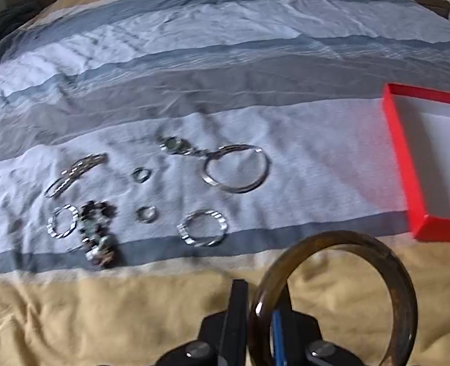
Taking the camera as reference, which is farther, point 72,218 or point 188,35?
point 188,35

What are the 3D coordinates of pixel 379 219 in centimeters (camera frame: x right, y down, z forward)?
(14.2, 3.2, 26.3)

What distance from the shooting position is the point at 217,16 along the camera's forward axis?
2.315ft

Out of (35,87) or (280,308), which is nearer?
(280,308)

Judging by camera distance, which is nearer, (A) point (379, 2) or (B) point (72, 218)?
(B) point (72, 218)

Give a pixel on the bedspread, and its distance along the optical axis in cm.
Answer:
(110,66), 57.0 cm

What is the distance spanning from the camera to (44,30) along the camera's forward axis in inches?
38.86

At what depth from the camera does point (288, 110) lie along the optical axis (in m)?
0.38

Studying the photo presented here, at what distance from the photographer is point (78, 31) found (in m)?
0.84

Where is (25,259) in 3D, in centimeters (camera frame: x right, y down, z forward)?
(-21.6, 7.5, 27.8)

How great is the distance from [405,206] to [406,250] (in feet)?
0.16

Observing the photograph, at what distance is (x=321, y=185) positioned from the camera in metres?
0.30

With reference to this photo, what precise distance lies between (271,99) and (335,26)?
1.158 feet

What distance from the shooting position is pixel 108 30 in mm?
770

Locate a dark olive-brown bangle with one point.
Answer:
[402, 297]

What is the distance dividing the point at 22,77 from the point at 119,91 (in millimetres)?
405

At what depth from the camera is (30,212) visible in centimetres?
32.1

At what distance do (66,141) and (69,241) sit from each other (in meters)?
0.18

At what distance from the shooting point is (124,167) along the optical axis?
1.149 feet
